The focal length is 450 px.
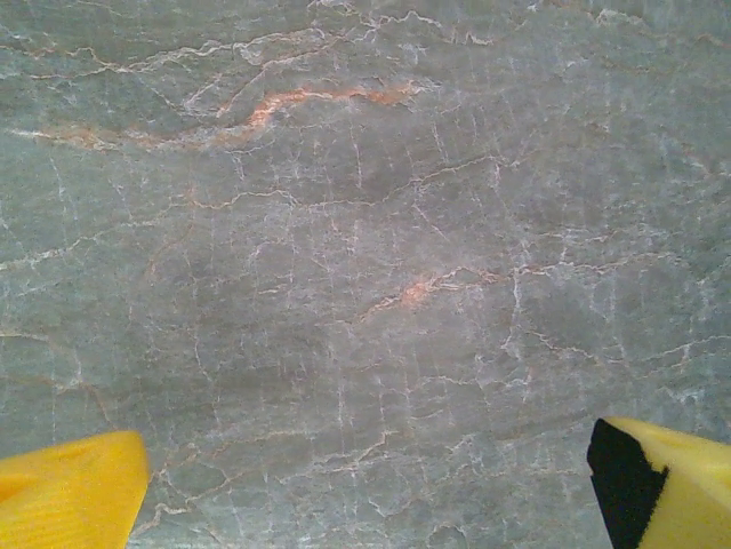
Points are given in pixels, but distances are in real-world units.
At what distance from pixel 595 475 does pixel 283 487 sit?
0.15m

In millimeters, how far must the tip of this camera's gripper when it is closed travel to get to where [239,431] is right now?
128

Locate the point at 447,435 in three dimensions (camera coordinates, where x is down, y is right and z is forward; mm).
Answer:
(84, 46, 235)

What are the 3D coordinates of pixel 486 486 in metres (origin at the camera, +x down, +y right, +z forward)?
(0.114, 0.068, 0.242)

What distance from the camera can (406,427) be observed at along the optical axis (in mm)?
228

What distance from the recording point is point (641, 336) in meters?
0.28

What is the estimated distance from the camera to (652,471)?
0.243ft

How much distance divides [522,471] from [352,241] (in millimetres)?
160

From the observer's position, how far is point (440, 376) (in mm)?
234

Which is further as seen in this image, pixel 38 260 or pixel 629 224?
pixel 629 224

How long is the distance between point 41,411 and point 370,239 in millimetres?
158

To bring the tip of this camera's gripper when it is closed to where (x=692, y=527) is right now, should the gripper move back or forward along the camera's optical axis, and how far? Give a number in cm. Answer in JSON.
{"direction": "back", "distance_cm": 2.7}

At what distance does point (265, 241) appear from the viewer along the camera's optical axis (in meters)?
0.21

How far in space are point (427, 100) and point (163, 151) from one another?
132 mm

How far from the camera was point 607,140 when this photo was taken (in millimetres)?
269

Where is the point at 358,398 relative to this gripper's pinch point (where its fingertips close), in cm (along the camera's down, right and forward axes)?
(2.5, -0.2, 12.6)

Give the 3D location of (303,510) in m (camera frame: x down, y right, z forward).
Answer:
(0.111, -0.027, 0.212)

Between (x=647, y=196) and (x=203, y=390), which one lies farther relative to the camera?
(x=647, y=196)

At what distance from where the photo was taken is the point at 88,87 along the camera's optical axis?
7.27 inches

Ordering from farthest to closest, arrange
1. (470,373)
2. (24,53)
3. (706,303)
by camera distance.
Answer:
1. (706,303)
2. (470,373)
3. (24,53)

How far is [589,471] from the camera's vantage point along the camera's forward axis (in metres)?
0.26

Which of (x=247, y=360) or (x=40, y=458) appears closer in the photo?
(x=40, y=458)

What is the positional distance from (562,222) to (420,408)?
0.13m

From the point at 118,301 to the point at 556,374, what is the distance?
0.755 ft

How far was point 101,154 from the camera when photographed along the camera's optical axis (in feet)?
0.61

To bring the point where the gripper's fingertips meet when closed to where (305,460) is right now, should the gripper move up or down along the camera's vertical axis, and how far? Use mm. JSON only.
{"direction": "down", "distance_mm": 53}

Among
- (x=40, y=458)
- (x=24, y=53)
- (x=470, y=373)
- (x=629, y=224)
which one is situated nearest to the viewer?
(x=40, y=458)
